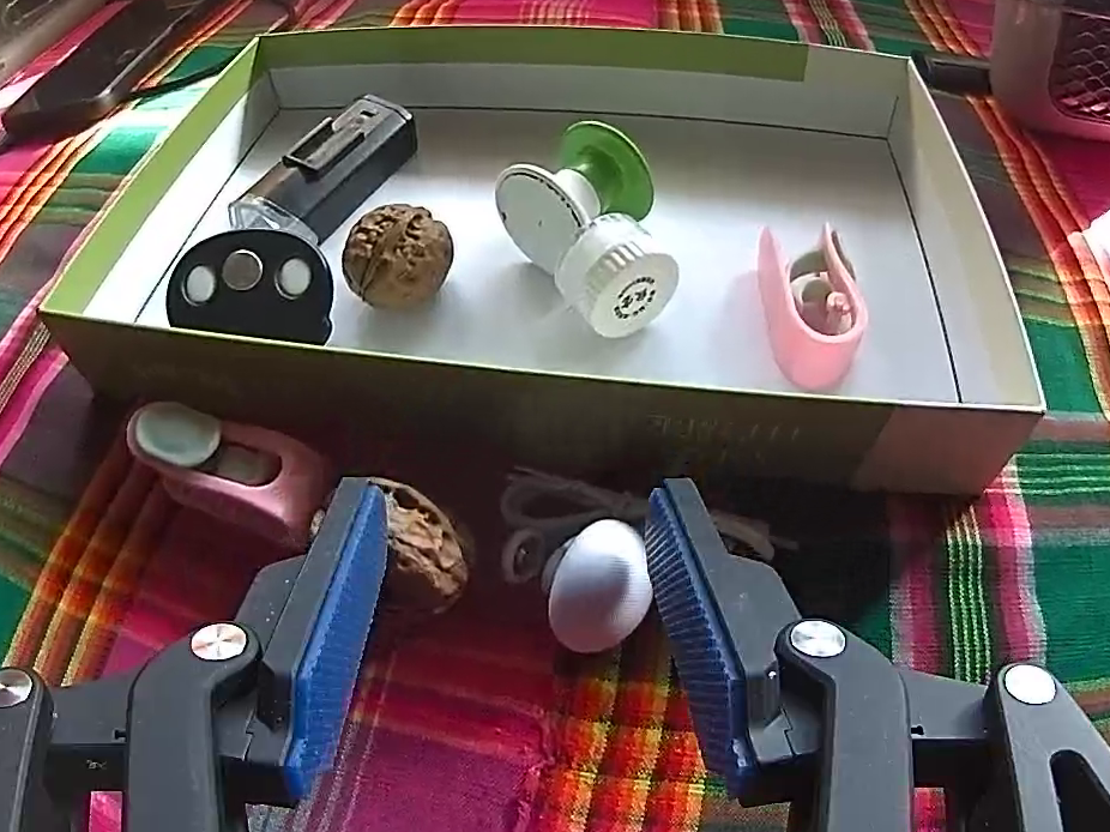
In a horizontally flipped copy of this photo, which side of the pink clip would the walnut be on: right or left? right
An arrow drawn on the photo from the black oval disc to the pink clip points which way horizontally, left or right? right
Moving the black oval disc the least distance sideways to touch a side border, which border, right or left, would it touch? left
